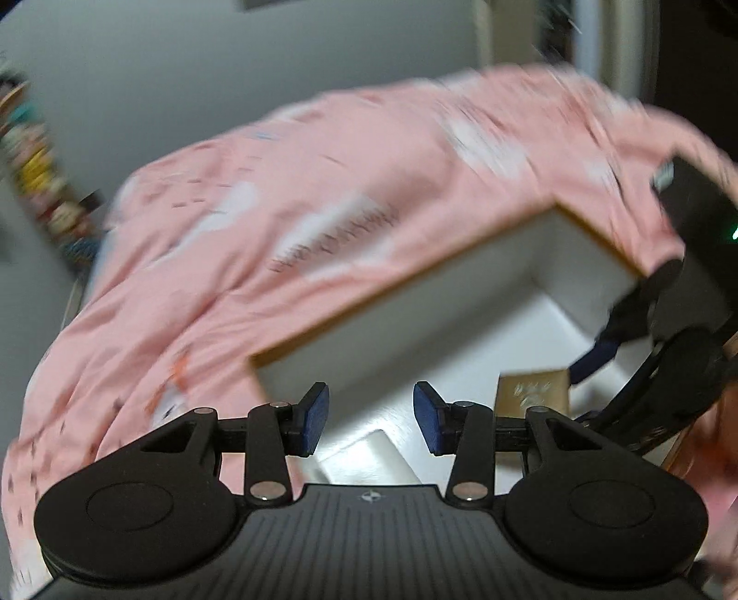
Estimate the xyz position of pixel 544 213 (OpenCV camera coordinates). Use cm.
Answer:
(13.8, -7.5, 23.8)

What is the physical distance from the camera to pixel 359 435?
0.787 feet

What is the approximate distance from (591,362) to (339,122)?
1.513 ft

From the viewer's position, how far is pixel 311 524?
50 mm

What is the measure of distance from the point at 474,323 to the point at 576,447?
0.703 feet

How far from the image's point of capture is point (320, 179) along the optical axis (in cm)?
39.0

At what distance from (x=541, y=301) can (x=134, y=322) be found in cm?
41.2

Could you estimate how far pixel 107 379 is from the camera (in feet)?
0.890

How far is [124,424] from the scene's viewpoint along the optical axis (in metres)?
0.243

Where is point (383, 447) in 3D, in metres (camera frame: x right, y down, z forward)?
(0.010, 0.100, 0.233)

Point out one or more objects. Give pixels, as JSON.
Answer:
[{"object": "pink cloth", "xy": [323, 194]}]

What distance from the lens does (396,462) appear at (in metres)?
0.224

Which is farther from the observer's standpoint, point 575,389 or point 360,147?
point 360,147

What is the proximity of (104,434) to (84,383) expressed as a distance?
0.067 meters

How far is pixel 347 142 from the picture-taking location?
42.3 centimetres

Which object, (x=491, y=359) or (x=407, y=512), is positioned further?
(x=491, y=359)

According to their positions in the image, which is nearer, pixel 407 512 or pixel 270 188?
pixel 407 512

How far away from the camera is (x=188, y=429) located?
0.081m
